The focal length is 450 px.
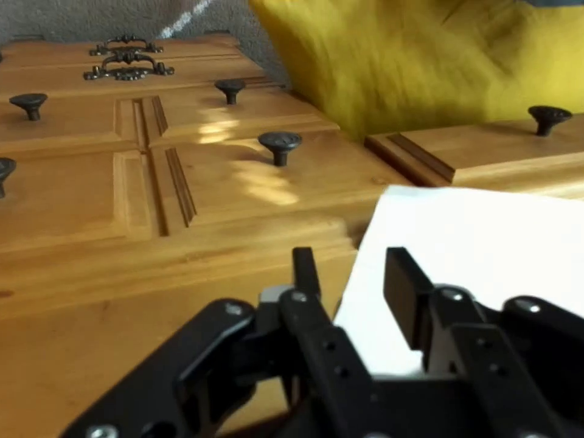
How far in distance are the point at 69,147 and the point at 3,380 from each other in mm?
204

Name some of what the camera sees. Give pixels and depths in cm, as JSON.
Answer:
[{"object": "white paper", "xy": [507, 249], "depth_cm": 26.9}]

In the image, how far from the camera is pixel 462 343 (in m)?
0.10

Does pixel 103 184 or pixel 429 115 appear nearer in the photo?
pixel 103 184

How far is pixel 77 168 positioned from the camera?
0.999ft

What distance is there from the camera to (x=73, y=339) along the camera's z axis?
192mm

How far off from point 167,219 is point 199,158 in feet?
0.28

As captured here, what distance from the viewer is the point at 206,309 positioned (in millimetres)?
119

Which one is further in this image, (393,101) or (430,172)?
(393,101)

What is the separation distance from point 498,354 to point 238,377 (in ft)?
0.21

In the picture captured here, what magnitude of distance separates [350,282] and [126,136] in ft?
0.75

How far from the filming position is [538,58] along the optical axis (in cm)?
49.8

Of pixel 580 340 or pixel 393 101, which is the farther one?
pixel 393 101

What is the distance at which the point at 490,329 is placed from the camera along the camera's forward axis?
10.6 cm

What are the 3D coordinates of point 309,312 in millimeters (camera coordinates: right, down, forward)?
(4, 25, 118)

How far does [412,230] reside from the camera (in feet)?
0.78

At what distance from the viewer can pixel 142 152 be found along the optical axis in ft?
1.10

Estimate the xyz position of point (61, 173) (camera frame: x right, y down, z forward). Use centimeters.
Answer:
(-15.7, -3.1, 29.7)
